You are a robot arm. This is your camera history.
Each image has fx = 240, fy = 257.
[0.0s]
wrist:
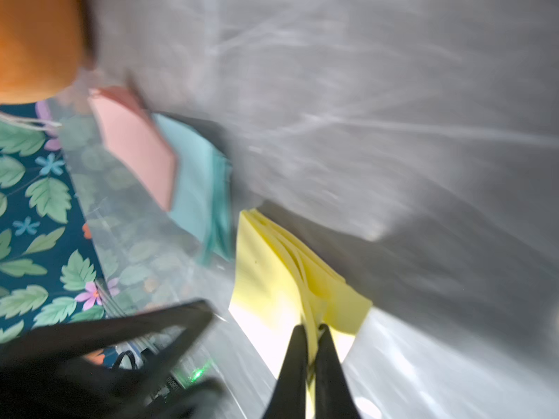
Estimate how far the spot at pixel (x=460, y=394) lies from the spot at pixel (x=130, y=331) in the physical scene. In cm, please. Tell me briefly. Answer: 14.3 cm or so.
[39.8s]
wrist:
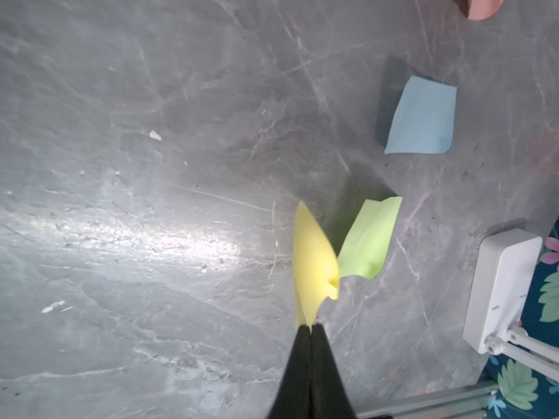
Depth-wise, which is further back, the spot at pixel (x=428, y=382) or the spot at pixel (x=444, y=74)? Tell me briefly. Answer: It's the spot at pixel (x=428, y=382).
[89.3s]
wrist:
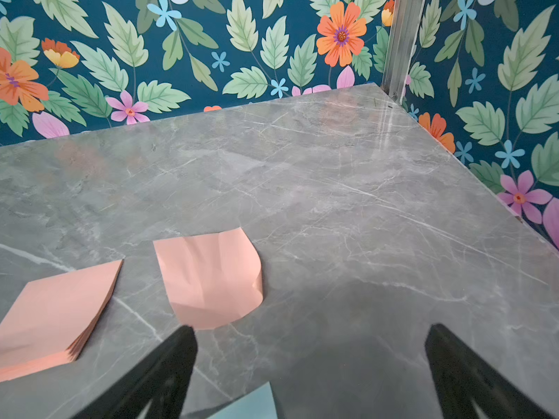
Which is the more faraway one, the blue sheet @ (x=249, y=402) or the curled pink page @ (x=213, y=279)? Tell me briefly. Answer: The curled pink page.
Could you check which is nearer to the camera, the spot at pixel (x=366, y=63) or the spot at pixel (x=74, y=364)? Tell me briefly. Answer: Looks like the spot at pixel (x=74, y=364).
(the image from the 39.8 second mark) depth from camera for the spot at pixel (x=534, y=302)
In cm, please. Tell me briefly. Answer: 32.8 cm, roughly.
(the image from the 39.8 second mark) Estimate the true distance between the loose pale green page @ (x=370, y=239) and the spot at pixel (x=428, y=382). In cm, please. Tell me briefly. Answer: Just about 24.2 cm.
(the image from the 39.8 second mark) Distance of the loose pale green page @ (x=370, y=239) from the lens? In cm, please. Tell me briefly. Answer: About 19.3 cm from the camera.
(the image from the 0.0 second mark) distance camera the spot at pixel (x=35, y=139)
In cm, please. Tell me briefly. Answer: 43.4 cm.
